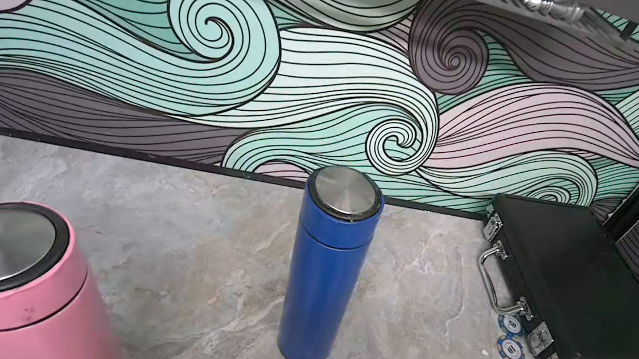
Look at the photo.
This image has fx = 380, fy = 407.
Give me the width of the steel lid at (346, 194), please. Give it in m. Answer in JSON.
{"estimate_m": 0.058}
